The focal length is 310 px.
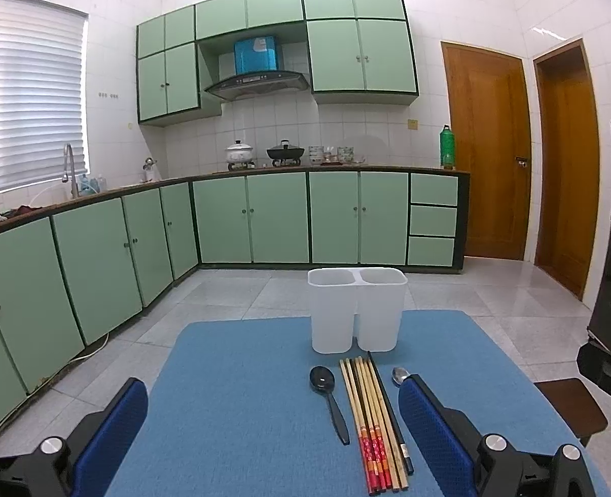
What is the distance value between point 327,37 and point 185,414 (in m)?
2.435

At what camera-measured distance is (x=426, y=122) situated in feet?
7.869

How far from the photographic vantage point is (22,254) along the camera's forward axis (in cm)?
86.8

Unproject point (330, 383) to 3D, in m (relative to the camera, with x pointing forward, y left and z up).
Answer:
(0.392, -0.037, -0.180)

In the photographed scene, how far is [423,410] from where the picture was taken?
0.086 m

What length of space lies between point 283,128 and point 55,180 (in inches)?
73.72

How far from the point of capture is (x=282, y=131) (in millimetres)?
2609

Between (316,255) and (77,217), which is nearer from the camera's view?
(77,217)

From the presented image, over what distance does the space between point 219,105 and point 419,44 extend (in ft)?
6.191

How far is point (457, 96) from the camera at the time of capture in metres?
2.275

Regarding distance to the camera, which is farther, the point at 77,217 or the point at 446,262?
the point at 446,262

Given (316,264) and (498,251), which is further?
(498,251)

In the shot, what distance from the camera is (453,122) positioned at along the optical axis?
235.2cm

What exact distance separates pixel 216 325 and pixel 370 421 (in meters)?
0.358

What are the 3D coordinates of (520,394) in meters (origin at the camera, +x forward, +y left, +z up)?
(0.343, -0.329, -0.198)

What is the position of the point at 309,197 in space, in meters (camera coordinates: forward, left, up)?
(2.230, -0.029, 0.366)

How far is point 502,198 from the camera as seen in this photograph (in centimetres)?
244.8

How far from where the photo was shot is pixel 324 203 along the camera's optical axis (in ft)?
7.298

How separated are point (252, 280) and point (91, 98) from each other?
1.903m

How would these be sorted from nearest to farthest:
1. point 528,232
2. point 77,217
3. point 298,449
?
point 298,449
point 77,217
point 528,232

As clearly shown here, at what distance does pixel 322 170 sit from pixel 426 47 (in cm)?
158.7

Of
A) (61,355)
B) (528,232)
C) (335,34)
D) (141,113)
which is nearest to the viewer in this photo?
(61,355)

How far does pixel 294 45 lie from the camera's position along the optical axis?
235.9cm
